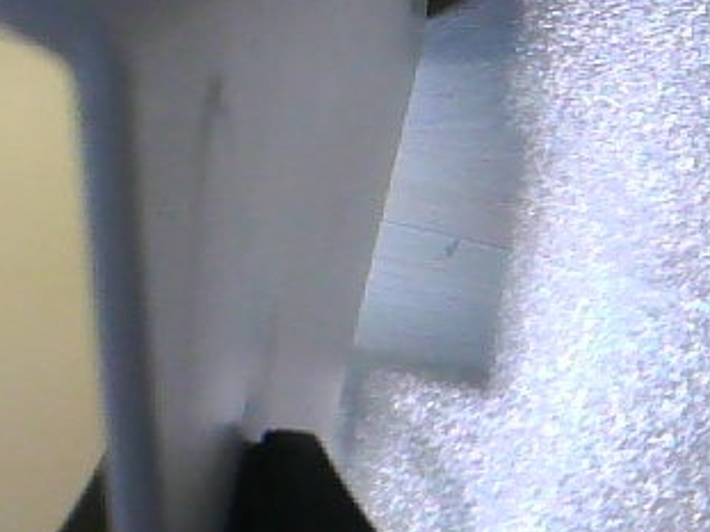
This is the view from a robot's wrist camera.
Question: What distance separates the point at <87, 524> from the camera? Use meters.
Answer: About 0.092 m

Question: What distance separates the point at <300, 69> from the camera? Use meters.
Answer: About 0.095 m

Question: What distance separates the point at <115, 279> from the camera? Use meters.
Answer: About 0.061 m

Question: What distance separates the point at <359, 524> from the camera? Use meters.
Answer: About 0.097 m

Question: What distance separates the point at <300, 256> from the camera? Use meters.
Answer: About 0.121 m

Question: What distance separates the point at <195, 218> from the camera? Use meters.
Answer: About 0.070 m

